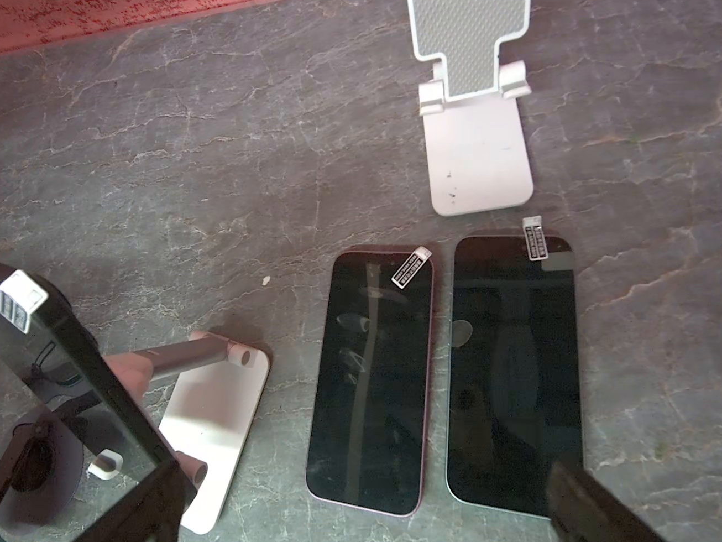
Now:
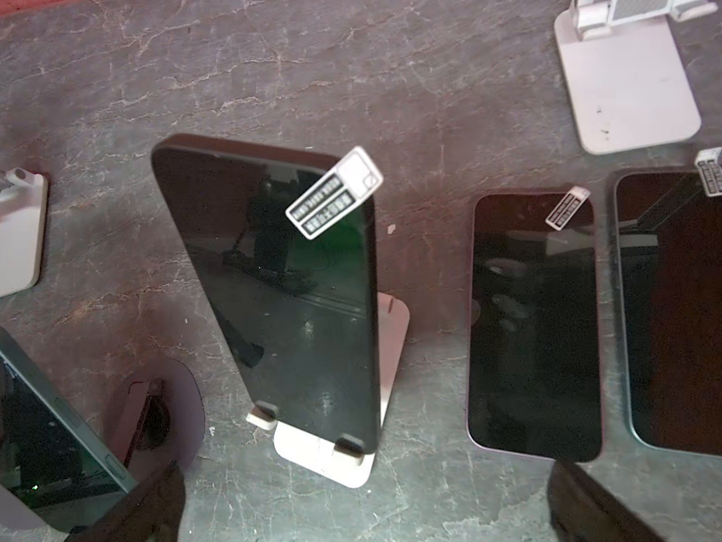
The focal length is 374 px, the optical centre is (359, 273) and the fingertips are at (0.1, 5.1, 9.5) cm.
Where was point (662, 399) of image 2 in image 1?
[477, 455]
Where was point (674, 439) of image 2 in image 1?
[484, 494]
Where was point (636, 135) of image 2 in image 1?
[478, 200]
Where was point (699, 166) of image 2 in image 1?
[525, 232]
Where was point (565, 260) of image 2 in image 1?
[404, 317]
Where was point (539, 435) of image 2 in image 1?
[366, 487]
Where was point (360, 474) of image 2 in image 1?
[208, 520]
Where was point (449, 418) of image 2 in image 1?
[295, 467]
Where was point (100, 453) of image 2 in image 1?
out of view
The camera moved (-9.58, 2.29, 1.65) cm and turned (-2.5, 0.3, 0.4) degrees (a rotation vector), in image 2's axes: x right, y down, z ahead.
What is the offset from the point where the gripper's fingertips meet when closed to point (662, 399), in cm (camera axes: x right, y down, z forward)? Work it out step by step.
Same point in image 1: (477, 455)
Lens distortion: small
With the camera's turn undone = (477, 455) rotated by (2.5, -0.3, -0.4) degrees = (474, 434)
Parallax in x = 474 - 662 = -188 px
Pixels from centre = 474 - 359 = 115 px
Depth = (focal length · move right - pixels from centre · move ahead) / parallax = (374 · (-9.58) - 115 · 1.65) / (-188) = (-3582.92 - 189.75) / (-188) = -3772.67 / (-188) = 20.1 cm
Right of the camera ≈ 16.4 cm
Down from the camera ≈ 6.4 cm
Offset = (right, down, depth) - fingertips = (16.4, 6.4, 20.1) - (0.1, 5.1, 9.5) = (16.3, 1.3, 10.6) cm
Would closing now pinch that exact spot? no
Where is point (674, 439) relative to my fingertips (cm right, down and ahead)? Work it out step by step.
Same point in image 1: (484, 494)
Lens distortion: small
With the camera's turn undone = (484, 494) rotated by (2.5, -0.3, -0.4) degrees = (480, 471)
Parallax in x = 480 - 674 = -194 px
Pixels from centre = 480 - 359 = 121 px
Depth = (focal length · move right - pixels from centre · move ahead) / parallax = (374 · (-9.58) - 121 · 1.65) / (-194) = (-3582.92 - 199.65) / (-194) = -3782.57 / (-194) = 19.5 cm
Right of the camera ≈ 16.5 cm
Down from the camera ≈ 8.1 cm
Offset = (right, down, depth) - fingertips = (16.5, 8.1, 19.5) - (0.1, 5.1, 9.5) = (16.4, 3.0, 10.0) cm
Would closing now pinch that exact spot? no
